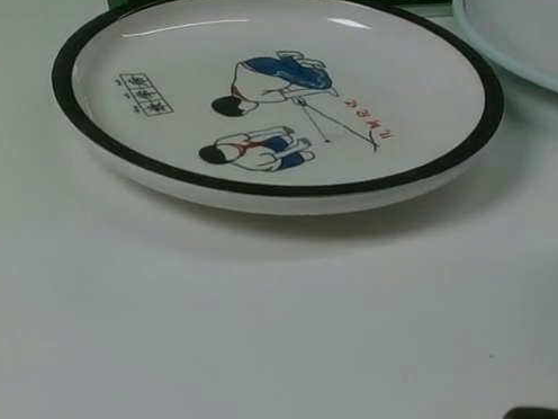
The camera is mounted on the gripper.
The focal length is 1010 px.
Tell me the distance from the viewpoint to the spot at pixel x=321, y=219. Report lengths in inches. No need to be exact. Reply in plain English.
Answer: Close to 16 inches.
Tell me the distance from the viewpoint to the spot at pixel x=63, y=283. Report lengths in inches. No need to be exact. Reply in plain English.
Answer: Close to 14 inches.
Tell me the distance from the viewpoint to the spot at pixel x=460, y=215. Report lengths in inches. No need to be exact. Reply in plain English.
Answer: Close to 16 inches.
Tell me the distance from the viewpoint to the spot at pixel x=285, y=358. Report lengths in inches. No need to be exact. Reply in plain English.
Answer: Close to 13 inches.
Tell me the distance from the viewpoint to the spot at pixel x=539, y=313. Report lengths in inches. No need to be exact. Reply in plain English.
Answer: Close to 14 inches.
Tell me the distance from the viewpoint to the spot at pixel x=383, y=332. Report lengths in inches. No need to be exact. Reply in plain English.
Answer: Close to 14 inches.
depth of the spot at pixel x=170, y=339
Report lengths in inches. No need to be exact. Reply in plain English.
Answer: Looks like 13 inches.
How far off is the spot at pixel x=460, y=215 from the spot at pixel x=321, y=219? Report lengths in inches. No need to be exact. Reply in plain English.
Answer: About 2 inches.
